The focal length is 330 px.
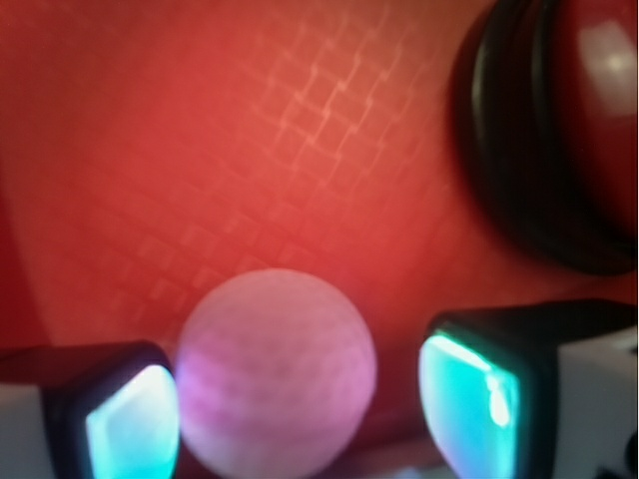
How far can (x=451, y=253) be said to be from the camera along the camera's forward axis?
0.381ft

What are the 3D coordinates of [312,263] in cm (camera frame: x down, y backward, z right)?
(0.7, -11.6, 0.3)

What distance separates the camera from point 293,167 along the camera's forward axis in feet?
0.377

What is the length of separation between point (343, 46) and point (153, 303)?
11.4 cm

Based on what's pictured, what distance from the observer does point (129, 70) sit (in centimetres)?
11.4

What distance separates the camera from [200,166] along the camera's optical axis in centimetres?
11.5

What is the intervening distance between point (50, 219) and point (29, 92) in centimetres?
5.0

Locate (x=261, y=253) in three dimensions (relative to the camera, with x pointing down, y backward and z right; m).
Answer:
(0.003, -0.116, -0.015)

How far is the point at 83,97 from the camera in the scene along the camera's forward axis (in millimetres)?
114

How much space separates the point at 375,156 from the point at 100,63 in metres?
0.106

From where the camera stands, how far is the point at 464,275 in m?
0.116

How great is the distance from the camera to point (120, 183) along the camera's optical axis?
115 mm

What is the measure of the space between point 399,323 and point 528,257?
53 millimetres

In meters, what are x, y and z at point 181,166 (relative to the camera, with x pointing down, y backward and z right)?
(-0.028, -0.115, -0.043)

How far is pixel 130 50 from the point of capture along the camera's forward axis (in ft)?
0.372

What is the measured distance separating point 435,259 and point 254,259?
64 millimetres

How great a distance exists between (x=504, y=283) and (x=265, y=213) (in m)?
0.090

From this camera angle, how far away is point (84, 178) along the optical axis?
11.5 cm
